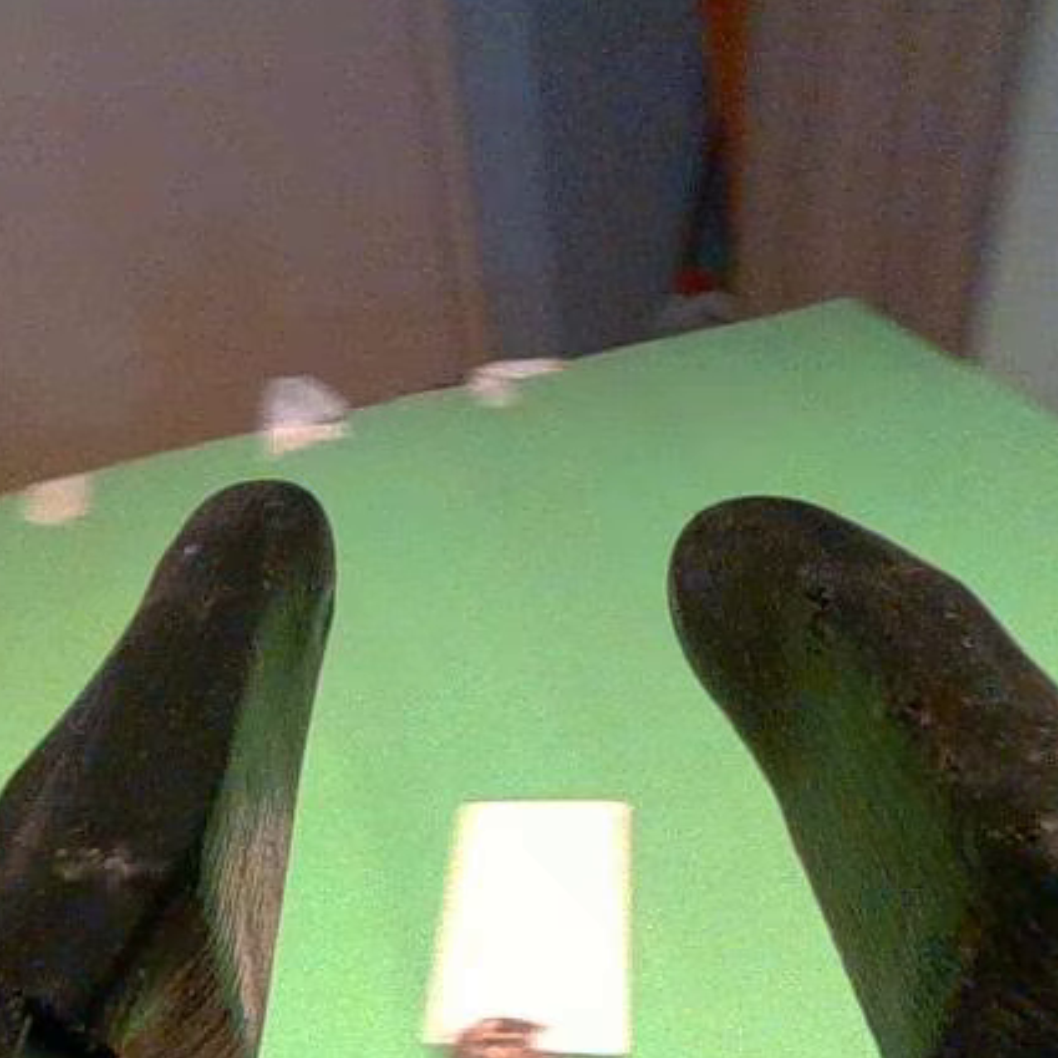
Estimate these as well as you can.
**Question:** How wide does the hand have to open to take the white card @ (531, 922)?
(1) 54mm (2) 84mm (3) 34mm
**Answer:** 1

**Question:** Give me the depth of the white card @ (531, 922).
(1) 81mm (2) 184mm (3) 122mm (4) 278mm
**Answer:** 4

